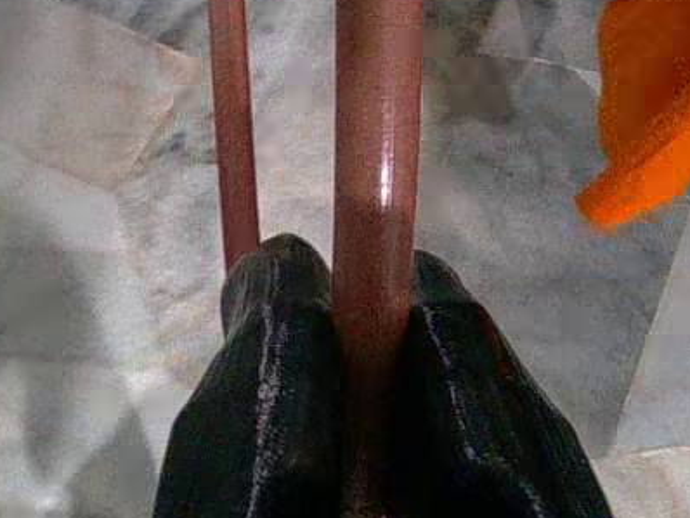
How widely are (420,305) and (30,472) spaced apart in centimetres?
68.9

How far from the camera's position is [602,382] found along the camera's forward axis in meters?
0.762

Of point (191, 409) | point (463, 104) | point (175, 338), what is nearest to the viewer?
point (191, 409)

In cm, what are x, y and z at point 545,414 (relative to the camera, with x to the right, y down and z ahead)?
(1.9, 1.5, 6.8)

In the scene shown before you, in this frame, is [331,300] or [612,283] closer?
[331,300]

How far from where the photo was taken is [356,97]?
0.072m

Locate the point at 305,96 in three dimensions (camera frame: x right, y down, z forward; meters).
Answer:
(-0.046, -0.189, 0.806)

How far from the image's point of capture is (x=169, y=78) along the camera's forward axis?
792 millimetres

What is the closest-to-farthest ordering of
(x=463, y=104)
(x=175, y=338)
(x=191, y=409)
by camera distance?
(x=191, y=409) → (x=175, y=338) → (x=463, y=104)

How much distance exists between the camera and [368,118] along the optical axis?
0.071 m

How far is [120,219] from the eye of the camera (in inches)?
28.98

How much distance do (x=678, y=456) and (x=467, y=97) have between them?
45.1cm

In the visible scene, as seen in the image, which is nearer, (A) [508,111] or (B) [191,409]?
(B) [191,409]

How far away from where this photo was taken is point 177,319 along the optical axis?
2.340ft

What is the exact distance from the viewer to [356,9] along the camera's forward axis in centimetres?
7.1

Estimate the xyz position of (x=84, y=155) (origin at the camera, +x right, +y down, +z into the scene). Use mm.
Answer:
(-290, -115, 753)

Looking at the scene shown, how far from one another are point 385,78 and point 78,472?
2.249ft

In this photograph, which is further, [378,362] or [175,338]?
[175,338]

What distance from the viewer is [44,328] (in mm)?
694

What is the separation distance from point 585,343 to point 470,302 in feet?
2.398

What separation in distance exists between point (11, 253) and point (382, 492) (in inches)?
28.61

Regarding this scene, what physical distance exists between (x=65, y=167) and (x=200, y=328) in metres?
0.237

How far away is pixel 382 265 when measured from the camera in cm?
7.3
